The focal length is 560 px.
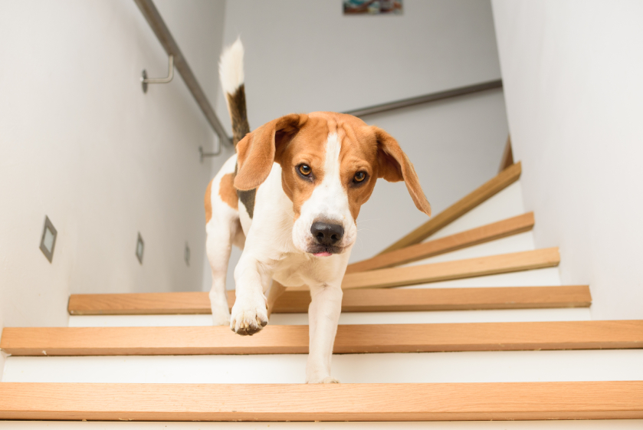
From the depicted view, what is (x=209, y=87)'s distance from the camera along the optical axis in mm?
4334

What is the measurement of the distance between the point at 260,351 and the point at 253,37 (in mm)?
3997

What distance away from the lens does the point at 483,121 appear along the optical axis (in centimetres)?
492

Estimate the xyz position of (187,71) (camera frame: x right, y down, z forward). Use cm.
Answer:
(-79, -84, 325)

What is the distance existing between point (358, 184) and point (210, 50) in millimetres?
3335

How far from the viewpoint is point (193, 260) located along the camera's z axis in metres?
3.85

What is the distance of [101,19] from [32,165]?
0.93 meters

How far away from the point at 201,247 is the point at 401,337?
8.75 feet

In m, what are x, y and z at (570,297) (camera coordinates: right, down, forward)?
(0.88, 0.29, 2.02)

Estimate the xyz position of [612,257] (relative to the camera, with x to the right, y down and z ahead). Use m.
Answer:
(0.95, 0.14, 1.87)

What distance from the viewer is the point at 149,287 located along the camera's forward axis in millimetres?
2972

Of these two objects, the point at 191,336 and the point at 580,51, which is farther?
the point at 580,51

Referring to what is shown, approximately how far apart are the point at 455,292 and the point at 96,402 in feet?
4.25

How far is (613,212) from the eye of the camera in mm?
1851

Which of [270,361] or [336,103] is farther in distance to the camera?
[336,103]

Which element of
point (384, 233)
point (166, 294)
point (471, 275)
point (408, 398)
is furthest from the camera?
point (384, 233)

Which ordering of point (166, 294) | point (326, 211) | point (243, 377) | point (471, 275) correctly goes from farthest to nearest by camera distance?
point (471, 275)
point (166, 294)
point (243, 377)
point (326, 211)

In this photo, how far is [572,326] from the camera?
164 centimetres

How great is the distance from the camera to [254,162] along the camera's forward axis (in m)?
1.42

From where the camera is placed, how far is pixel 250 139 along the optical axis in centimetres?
149

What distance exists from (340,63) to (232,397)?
4.26 meters

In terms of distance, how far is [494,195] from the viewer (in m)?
3.17

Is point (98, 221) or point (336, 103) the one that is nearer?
point (98, 221)
